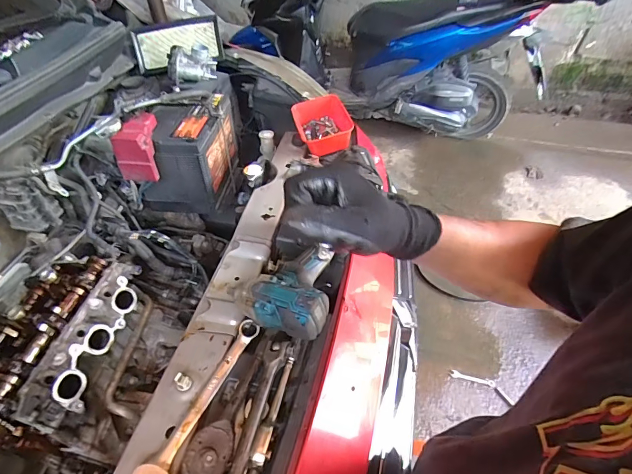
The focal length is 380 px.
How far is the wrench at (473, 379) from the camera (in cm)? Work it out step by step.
Edge pixels: (449, 372), (496, 385)
Physical size across the line of sight: about 17.7 cm
Size in the image = sqrt((496 - 449)^2 + (385 - 372)^2) = 49 px
Depth = focal length * physical size / size in the image = 380 * 17.7 / 49 = 137.3 cm
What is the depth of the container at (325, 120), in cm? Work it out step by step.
Edge pixels: (315, 97), (333, 153)
Physical size across the line of sight: about 13.9 cm
Size in the image = sqrt((333 - 315)^2 + (153 - 97)^2) = 59 px
Depth = focal length * physical size / size in the image = 380 * 13.9 / 59 = 89.5 cm
